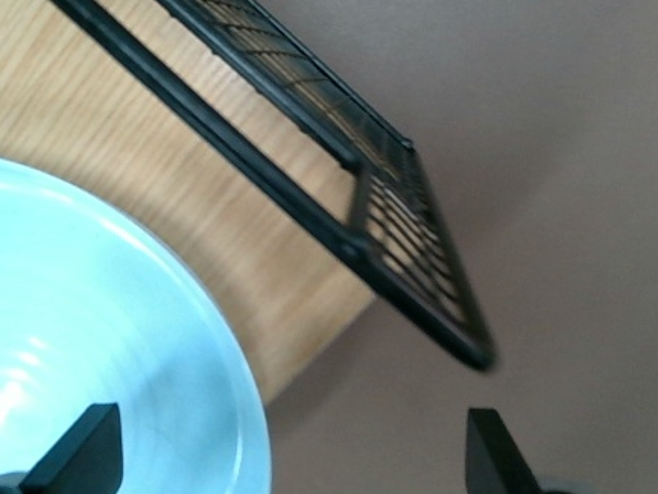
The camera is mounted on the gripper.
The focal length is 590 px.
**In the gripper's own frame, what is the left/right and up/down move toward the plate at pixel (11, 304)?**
93 millimeters to the left, 27 millimeters up

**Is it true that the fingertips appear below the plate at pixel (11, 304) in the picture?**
yes

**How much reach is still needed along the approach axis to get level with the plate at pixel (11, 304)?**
25 millimeters

